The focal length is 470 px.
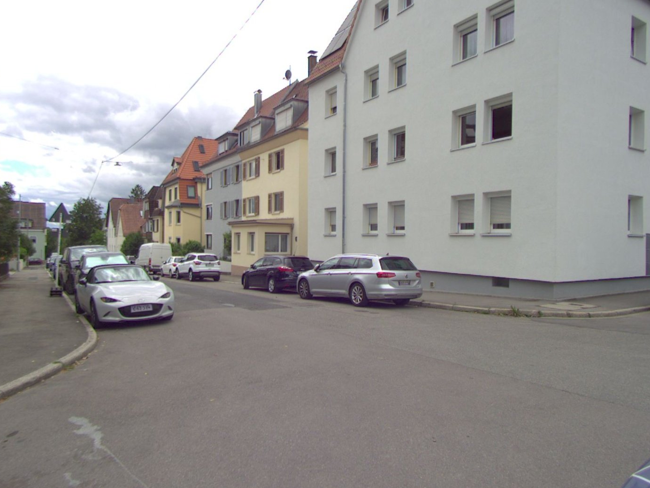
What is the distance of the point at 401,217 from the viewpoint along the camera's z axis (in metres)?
19.1

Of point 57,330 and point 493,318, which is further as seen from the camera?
point 493,318

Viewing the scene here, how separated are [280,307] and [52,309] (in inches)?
245

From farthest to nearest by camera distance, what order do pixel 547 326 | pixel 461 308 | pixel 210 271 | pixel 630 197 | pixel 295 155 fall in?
pixel 295 155, pixel 210 271, pixel 630 197, pixel 461 308, pixel 547 326

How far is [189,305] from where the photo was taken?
1247 centimetres

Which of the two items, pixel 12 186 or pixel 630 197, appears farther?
pixel 12 186

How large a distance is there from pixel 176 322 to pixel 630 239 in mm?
14342

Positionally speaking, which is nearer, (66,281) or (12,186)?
(66,281)

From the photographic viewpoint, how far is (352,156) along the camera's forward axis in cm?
2130

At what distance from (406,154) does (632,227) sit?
777 cm

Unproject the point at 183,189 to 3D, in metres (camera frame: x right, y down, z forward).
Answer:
(-16.97, -6.26, 54.27)

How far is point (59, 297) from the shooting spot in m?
16.0

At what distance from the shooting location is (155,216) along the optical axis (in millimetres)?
65428

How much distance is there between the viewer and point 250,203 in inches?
1509

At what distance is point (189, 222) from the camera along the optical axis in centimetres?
5465

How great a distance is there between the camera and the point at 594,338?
846cm

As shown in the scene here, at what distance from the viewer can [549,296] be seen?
13.7m

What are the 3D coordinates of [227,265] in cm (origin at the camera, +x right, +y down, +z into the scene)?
(-748, 154, 3517)

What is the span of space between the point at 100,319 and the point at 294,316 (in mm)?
4111

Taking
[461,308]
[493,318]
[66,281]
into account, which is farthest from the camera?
[66,281]

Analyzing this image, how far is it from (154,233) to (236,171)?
3155cm

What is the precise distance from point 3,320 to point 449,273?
13.5m

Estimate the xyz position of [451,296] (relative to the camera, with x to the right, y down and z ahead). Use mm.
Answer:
(3842, 1537, 14850)
